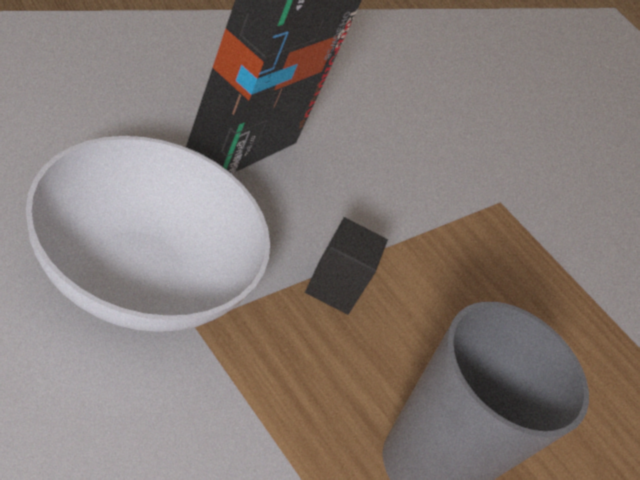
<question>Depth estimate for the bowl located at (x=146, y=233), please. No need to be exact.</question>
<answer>535 mm</answer>
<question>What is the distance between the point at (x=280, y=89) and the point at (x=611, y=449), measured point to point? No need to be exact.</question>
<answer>332 mm</answer>
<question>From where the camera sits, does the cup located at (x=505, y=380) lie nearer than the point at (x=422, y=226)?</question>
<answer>yes</answer>
